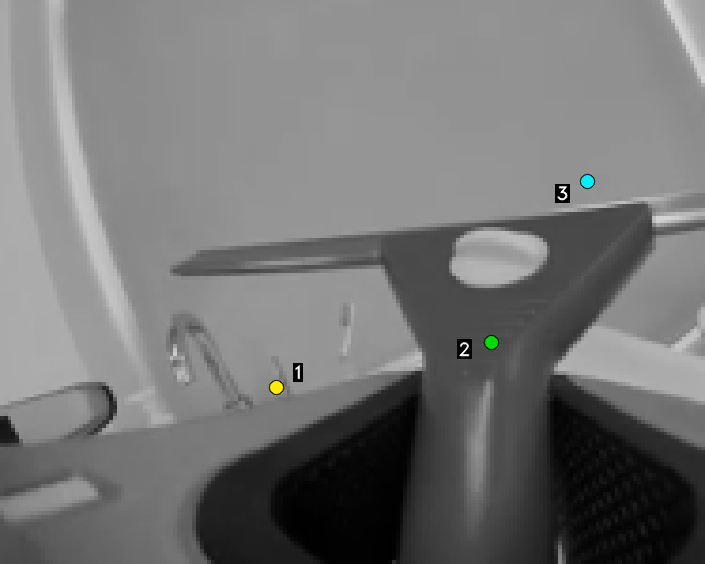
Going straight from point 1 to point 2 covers 0.799 m.
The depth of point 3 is 0.759 m.
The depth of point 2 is 0.090 m.
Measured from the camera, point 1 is 0.843 m away.
